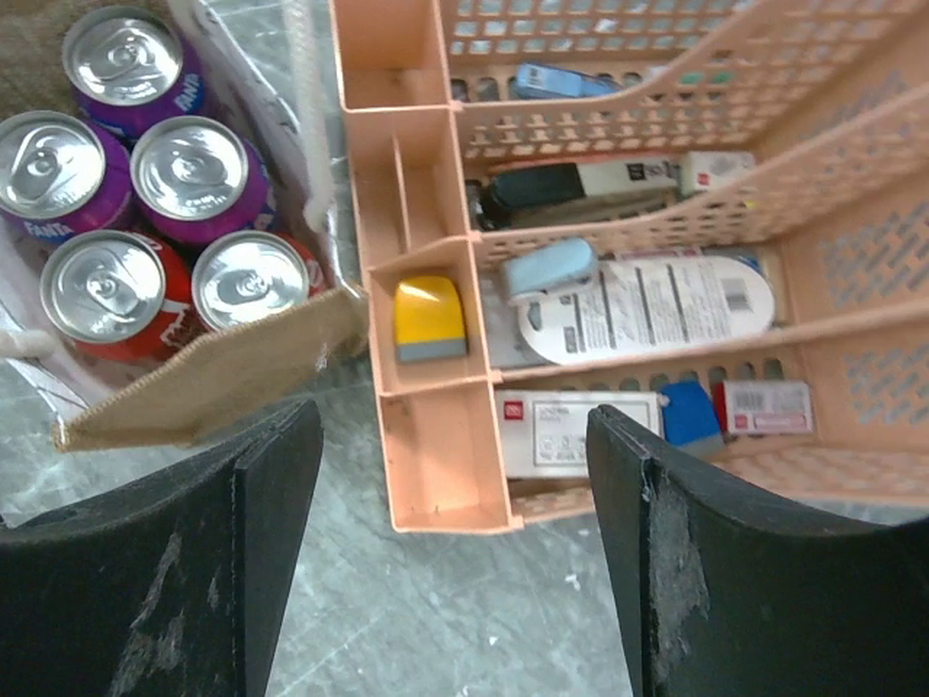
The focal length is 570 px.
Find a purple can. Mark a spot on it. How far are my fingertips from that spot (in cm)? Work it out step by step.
Where the fingertips would meet: pixel (463, 409), depth ≈ 14.9 cm
Purple can: pixel (66, 182), depth ≈ 26.8 cm
Ahead = object depth - fingertip depth = 26.8 - 14.9 = 11.9 cm
Right of the fingertips ≈ -19.1 cm
Down from the fingertips ≈ -9.4 cm
Total distance = √(ahead² + right² + down²) = √(11.9² + (-19.1)² + (-9.4)²) = 24.4 cm
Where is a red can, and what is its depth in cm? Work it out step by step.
Pixel: (118, 296)
Edges: (121, 231), (121, 360)
Span in pixels = 360 - 231 = 129 px
True span ≈ 6.1 cm
Depth = focal length · true span / span in pixels = 570 · 6.1 / 129 = 27.0 cm
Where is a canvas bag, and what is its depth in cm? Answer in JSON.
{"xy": [230, 373], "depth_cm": 27.9}
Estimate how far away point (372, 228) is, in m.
0.39
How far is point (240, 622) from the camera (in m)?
0.09
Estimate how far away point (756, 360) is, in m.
0.43
